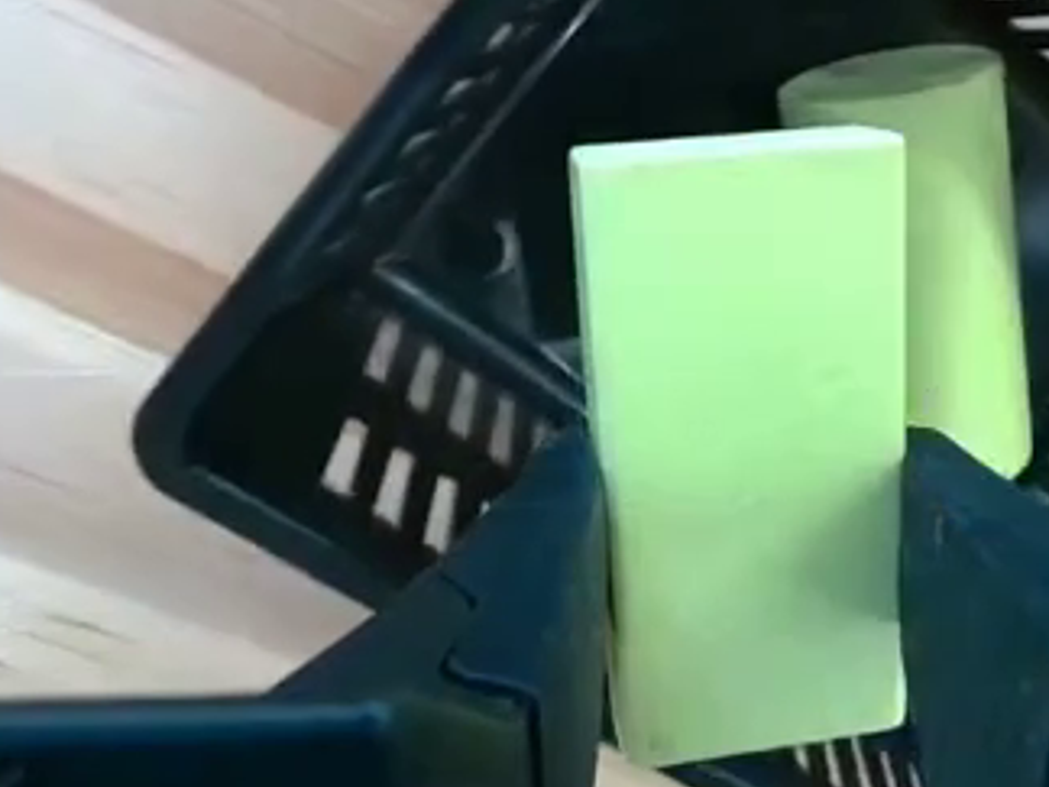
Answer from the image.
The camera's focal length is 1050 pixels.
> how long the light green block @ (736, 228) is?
approximately 5.8 centimeters
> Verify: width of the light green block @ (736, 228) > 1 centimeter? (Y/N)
Y
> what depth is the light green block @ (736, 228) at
approximately 9.2 centimeters
